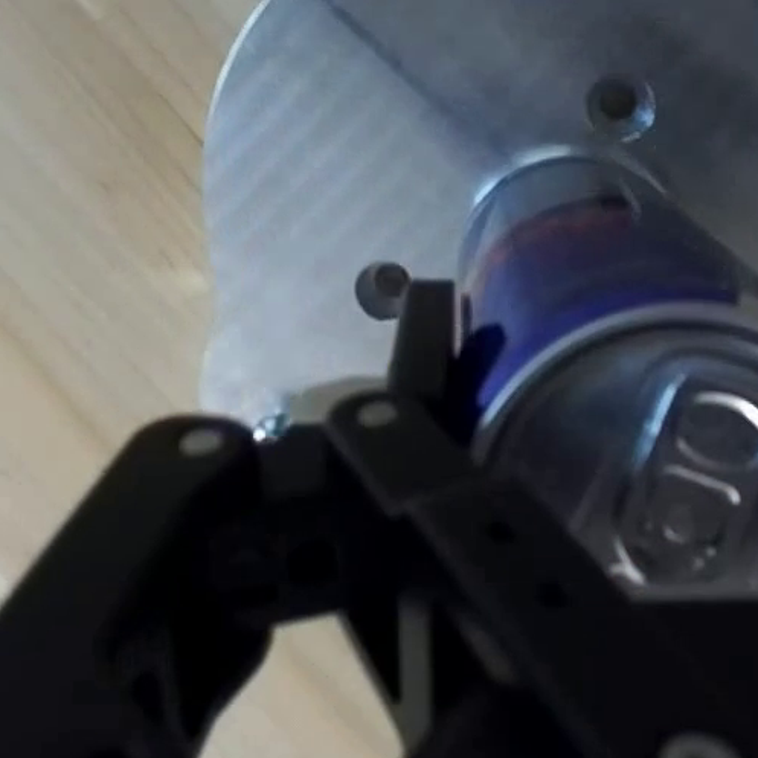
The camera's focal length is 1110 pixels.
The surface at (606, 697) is 20 cm above the table.
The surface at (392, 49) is 2 cm above the table.
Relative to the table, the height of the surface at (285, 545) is 17 cm.
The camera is 27 cm above the table.
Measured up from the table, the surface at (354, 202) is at 2 cm.
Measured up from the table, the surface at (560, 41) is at 2 cm.
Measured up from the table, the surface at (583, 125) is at 2 cm.
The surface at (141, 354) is 0 cm above the table.
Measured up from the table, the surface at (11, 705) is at 20 cm.
